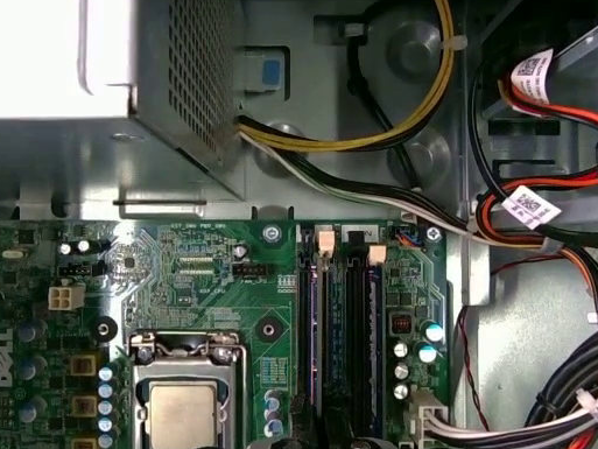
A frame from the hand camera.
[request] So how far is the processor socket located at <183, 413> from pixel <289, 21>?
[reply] 0.19m.
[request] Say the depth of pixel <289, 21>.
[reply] 0.22m.
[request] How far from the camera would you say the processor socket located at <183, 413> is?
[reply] 0.20m.
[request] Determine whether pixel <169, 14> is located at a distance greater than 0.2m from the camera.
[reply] No.
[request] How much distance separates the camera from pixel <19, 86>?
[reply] 0.07m.
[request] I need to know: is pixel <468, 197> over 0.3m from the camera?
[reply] No.
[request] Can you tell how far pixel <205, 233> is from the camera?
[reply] 0.21m.
